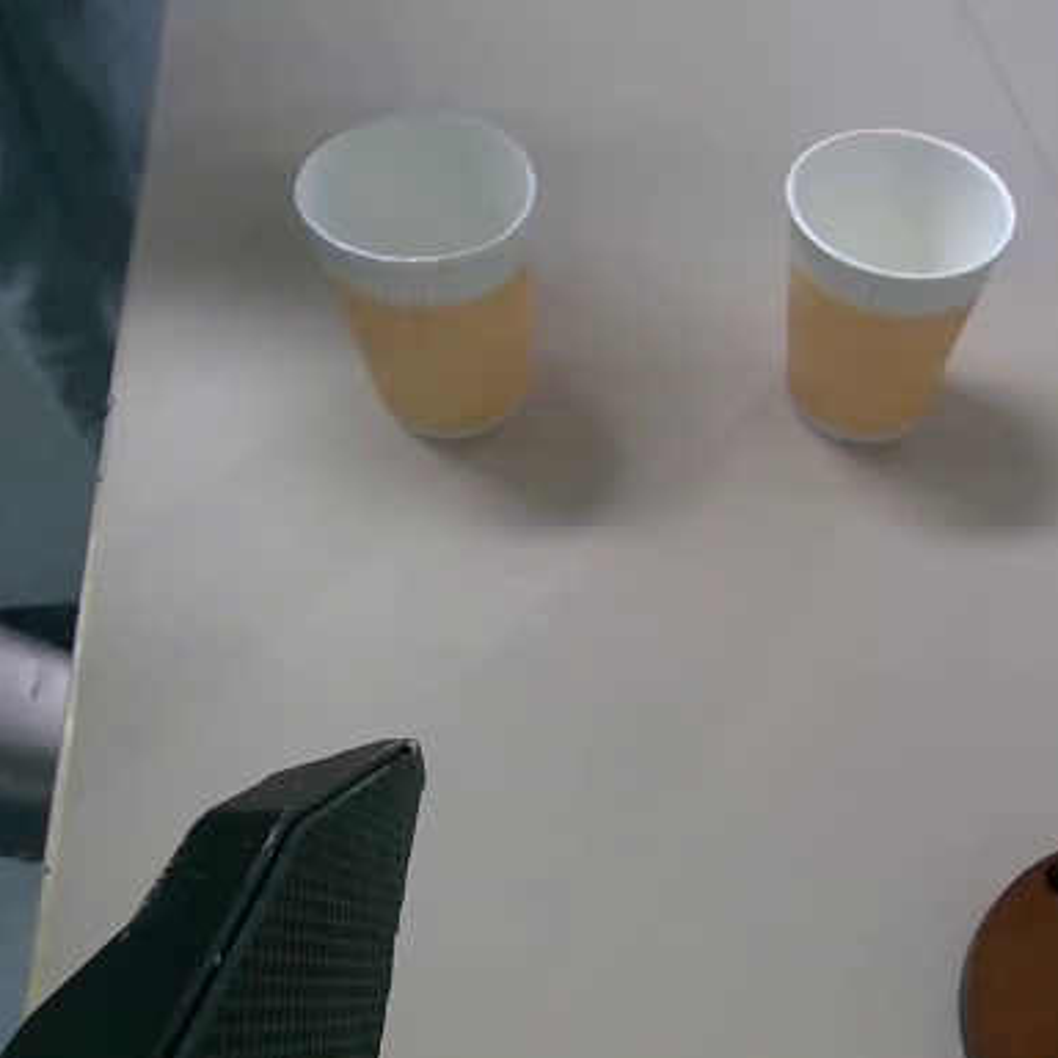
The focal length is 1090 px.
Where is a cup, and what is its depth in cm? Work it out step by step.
Location: (411, 202)
Edges: (345, 312), (527, 232)
Size in pixels = √((527 - 345)² + (312 - 232)²) = 199 px
Real size ≈ 6.2 cm
Distance = focal length · real size / size in pixels = 1090 · 6.2 / 199 = 34.0 cm
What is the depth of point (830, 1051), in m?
0.294
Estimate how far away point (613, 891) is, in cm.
31.1
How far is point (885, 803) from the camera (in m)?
0.329
